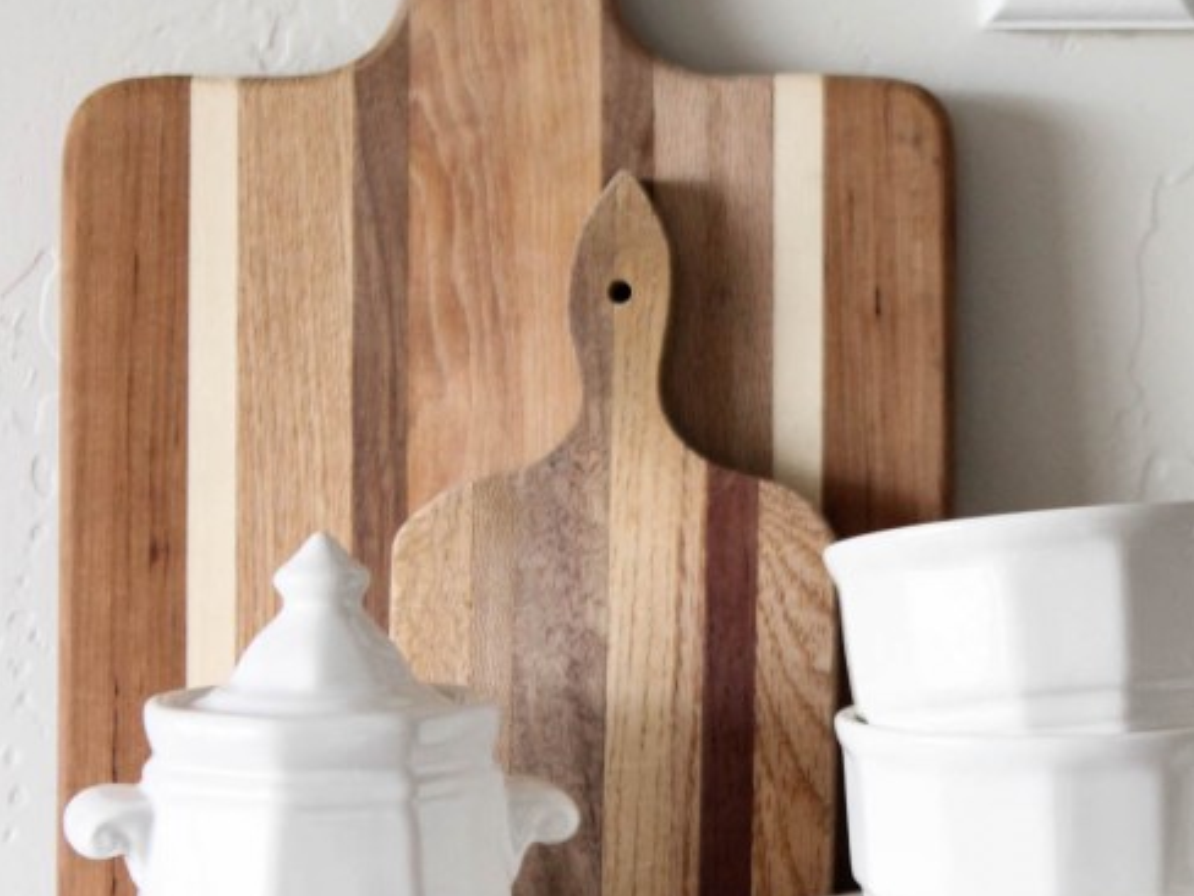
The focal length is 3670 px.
[INFO] the white teacup at (1085, 838) depth estimate: 32.0 inches
[INFO] the sugar bowl lid depth from viewpoint: 33.2 inches
